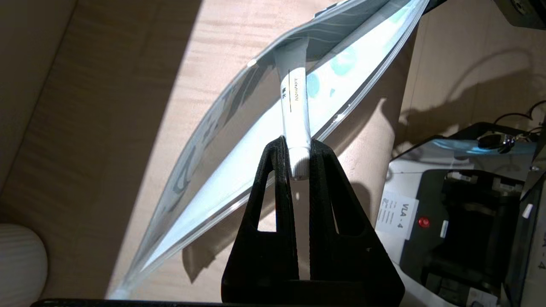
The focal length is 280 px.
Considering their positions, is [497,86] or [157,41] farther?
[497,86]

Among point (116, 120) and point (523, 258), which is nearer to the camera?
point (116, 120)

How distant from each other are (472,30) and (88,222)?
1263 mm

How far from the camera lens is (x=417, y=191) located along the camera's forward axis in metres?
0.700

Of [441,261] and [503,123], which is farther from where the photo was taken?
[503,123]

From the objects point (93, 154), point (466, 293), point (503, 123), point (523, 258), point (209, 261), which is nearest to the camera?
point (209, 261)

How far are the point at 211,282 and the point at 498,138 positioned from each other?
0.557m

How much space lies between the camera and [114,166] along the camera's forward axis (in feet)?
0.890

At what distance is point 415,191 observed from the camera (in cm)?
70.1

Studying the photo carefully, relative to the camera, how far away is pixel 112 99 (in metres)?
0.284

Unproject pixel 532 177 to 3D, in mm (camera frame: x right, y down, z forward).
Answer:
(393, 28, 408)

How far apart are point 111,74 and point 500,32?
1245 mm

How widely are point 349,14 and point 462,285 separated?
2.662 ft

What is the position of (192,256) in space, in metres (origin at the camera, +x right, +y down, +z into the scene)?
(-0.069, 0.086, 0.244)

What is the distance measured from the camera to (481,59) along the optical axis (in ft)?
3.153

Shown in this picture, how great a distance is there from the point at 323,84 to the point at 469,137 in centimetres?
75.4

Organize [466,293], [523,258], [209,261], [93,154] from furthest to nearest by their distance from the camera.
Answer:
1. [466,293]
2. [523,258]
3. [93,154]
4. [209,261]

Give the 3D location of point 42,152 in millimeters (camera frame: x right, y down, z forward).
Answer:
(-238, -6, 288)

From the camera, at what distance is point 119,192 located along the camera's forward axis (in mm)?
266

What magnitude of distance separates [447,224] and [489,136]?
0.265 meters

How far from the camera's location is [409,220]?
0.690 metres

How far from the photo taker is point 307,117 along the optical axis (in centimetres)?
12.1

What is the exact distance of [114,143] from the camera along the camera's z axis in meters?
0.275
